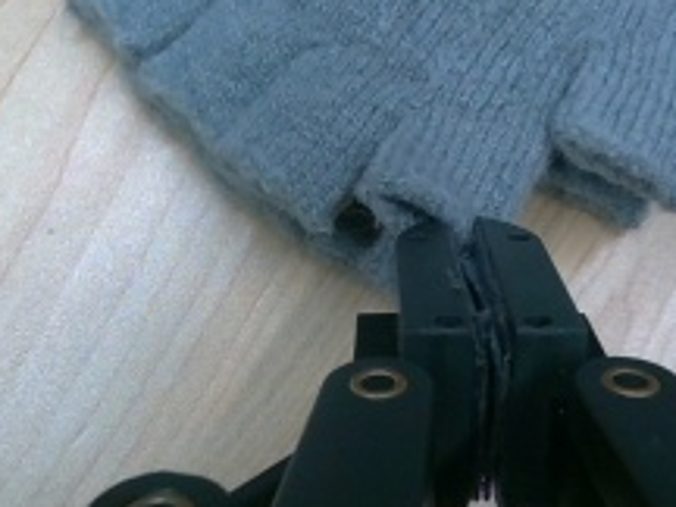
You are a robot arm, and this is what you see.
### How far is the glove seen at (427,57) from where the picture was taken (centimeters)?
12.6 centimeters

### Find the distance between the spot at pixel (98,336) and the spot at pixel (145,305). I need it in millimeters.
10 millimeters

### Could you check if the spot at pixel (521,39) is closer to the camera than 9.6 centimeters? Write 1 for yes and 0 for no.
0

